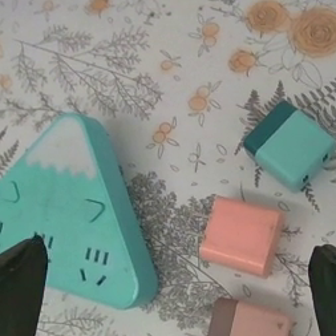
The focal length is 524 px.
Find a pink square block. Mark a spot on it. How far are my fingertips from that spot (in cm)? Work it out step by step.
Where the fingertips would meet: pixel (177, 253), depth ≈ 14.9 cm
Pink square block: pixel (242, 234), depth ≈ 31.5 cm
Forward = object depth - fingertip depth = 31.5 - 14.9 = 16.6 cm
Right of the fingertips ≈ 3.7 cm
Down from the fingertips ≈ 1.0 cm
Total distance = sqrt(forward^2 + right^2 + down^2) = sqrt(16.6^2 + 3.7^2 + 1.0^2) = 17.0 cm
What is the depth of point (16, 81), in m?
0.44
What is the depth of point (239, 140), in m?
0.36
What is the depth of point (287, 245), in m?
0.33
